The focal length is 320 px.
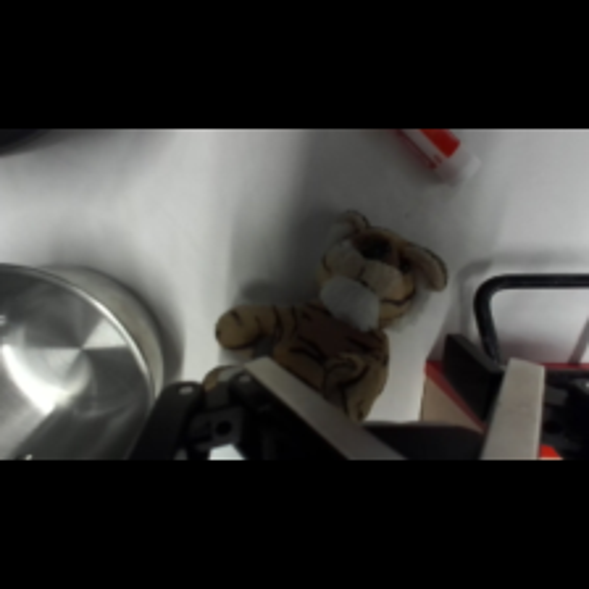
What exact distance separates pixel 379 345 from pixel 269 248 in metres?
0.087

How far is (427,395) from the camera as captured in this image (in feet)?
0.723

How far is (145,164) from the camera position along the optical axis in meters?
0.179

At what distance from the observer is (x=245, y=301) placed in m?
0.203

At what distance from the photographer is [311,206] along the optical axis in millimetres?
187

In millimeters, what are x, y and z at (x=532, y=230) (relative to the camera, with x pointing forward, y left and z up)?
(193, -144, 42)

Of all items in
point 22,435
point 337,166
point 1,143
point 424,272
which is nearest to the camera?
point 1,143

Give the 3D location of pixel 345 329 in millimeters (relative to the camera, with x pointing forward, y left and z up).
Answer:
(157, -25, -16)

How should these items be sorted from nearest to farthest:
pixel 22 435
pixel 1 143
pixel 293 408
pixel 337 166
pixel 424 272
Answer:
pixel 293 408 < pixel 1 143 < pixel 424 272 < pixel 337 166 < pixel 22 435

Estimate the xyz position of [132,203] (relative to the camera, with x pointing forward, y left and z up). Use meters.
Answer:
(0.185, 0.095, 0.055)

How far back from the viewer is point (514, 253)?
197 mm

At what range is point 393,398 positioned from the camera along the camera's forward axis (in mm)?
225

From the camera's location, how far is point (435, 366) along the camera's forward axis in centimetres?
21.3

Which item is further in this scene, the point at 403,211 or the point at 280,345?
the point at 403,211

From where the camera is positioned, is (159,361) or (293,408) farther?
(159,361)

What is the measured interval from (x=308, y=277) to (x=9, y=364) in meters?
0.203

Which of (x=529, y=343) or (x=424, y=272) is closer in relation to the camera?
(x=424, y=272)

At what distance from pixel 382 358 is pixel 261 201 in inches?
4.37

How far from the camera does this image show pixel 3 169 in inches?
7.04

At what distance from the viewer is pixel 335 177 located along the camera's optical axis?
183mm

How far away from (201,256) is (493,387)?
6.38 inches

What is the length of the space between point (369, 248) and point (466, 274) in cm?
8.6

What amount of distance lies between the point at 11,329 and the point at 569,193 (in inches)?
13.86
